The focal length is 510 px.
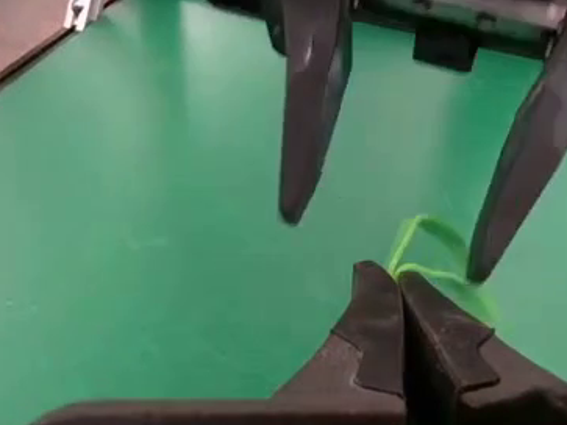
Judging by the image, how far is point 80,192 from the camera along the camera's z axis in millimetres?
318

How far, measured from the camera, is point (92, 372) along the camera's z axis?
24.2 cm

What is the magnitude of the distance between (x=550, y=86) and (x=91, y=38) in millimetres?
402

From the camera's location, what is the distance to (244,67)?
0.408 metres

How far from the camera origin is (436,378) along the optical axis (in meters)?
0.071

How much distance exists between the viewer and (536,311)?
10.04 inches

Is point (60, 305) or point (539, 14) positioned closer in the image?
point (539, 14)

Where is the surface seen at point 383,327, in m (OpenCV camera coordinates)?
(0.015, 0.018, 0.077)

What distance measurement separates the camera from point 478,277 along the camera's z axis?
119mm

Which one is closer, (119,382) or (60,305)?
(119,382)

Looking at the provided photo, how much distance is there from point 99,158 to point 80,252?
0.075 meters

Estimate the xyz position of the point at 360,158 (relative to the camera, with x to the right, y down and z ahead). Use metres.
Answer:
(0.052, -0.036, 0.336)

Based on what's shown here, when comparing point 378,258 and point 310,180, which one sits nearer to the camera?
point 310,180

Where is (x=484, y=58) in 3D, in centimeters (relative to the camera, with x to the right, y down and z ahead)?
(17.6, -13.5, 42.4)

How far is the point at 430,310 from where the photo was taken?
8.3cm

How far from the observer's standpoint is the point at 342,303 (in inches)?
10.31

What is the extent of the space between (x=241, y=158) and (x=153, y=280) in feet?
0.335

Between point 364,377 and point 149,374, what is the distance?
0.198m

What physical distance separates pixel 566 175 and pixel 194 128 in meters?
0.257

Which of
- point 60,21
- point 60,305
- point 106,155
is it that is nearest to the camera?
point 60,305

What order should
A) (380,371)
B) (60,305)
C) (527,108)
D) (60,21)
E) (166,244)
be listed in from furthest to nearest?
(60,21)
(166,244)
(60,305)
(527,108)
(380,371)

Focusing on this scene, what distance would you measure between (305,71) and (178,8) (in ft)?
1.258

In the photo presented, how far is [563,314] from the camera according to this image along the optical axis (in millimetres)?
254
